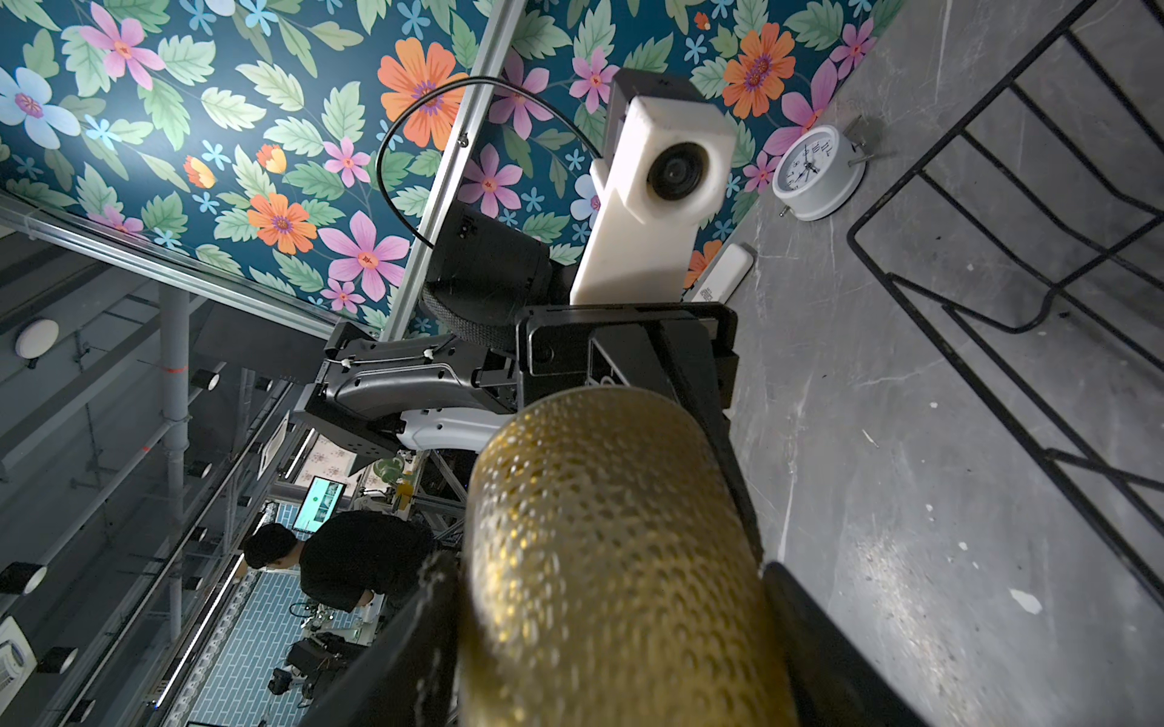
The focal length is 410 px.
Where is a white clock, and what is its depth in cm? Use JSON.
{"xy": [822, 165], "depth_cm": 43.9}
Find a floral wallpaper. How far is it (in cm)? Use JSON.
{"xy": [196, 119], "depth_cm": 53.1}
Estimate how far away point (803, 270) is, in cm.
46.3
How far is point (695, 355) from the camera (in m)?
0.15
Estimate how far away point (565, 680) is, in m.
0.06
